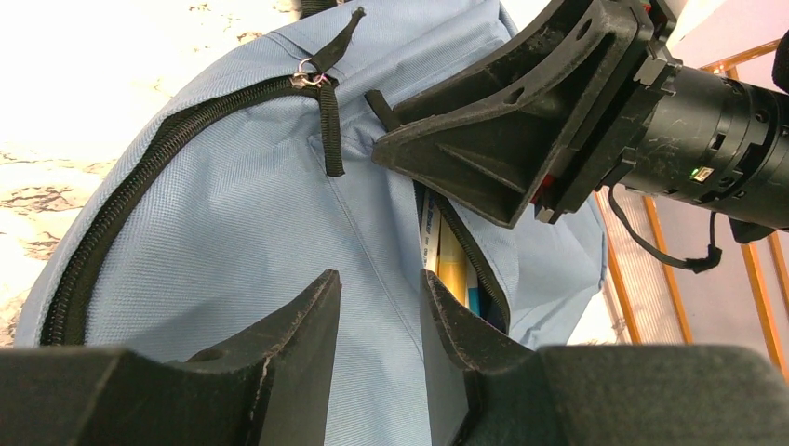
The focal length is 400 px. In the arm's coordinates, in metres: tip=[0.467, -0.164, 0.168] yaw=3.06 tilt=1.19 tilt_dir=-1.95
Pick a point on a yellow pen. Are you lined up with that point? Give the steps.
Yellow pen: at (450, 250)
Spot straight below the gripper: (250, 295)
Gap right in the picture ≈ 0.075 m
Gap up in the picture ≈ 0.024 m
Picture right, in the arm's axes = (cos(yaw), sin(yaw)) = (cos(3.06), sin(3.06)) = (-0.997, 0.082)
Picture up, in the arm's axes = (-sin(yaw), cos(yaw)) = (-0.082, -0.997)
Move = gap right × picture right + gap up × picture up = 0.075 × (-0.997, 0.082) + 0.024 × (-0.082, -0.997) = (-0.077, -0.018) m
New position = tip + move = (0.467, -0.164) + (-0.077, -0.018) = (0.390, -0.182) m
Distance to move = √((-0.077)² + (-0.018)²) = 0.079 m
Lined up (within 0.02 m)? 0.079 ≥ 0.02, so no
